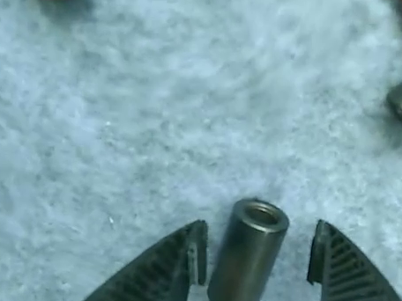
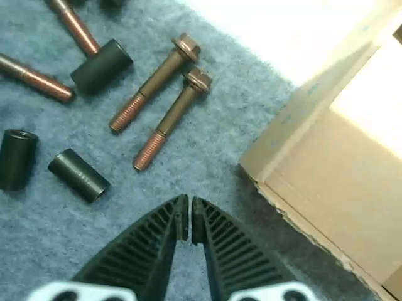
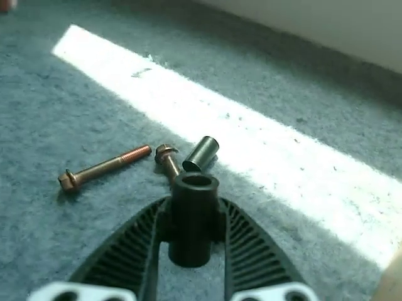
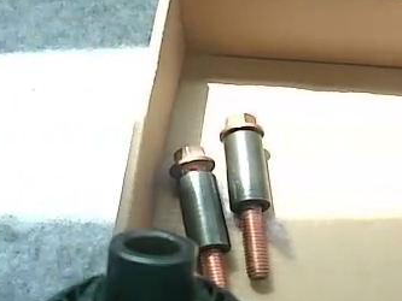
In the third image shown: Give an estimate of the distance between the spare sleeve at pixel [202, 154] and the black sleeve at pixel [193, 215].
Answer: About 4.8 in.
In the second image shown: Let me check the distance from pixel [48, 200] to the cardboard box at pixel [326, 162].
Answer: About 7.4 in.
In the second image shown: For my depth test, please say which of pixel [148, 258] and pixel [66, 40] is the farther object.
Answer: Pixel [66, 40].
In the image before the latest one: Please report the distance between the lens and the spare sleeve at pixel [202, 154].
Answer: About 9.1 in.
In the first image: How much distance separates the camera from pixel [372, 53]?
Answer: About 4.2 in.
